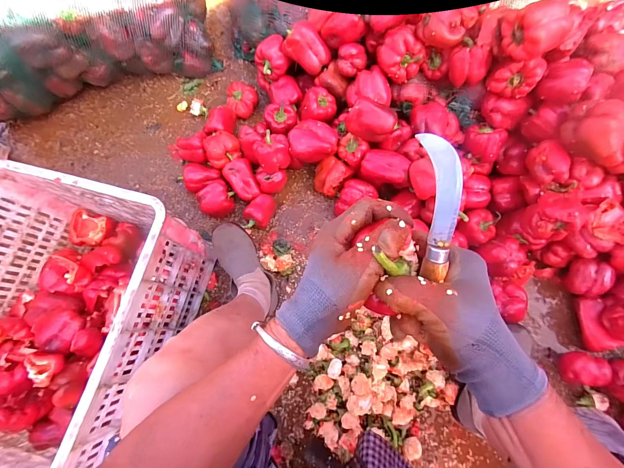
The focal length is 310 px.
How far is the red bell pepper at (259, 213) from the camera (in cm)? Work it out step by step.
Edge pixels: (261, 193), (261, 228)
Physical span ≈ 8.9 cm
Apparent span = 228 − 193 = 35 px
Distance from the camera = focal length × physical span ÷ apparent span = 310 × 8.9 ÷ 35 = 78.8 cm
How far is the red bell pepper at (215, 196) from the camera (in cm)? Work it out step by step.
Edge pixels: (206, 185), (228, 214)
Physical span ≈ 9.3 cm
Apparent span = √((228 − 206)² + (214 − 185)²) = 36 px
Distance from the camera = focal length × physical span ÷ apparent span = 310 × 9.3 ÷ 36 = 80.1 cm
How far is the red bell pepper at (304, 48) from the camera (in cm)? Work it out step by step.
Edge pixels: (290, 29), (328, 64)
Physical span ≈ 12.5 cm
Apparent span = √((328 − 290)² + (64 − 29)²) = 52 px
Distance from the camera = focal length × physical span ÷ apparent span = 310 × 12.5 ÷ 52 = 74.5 cm
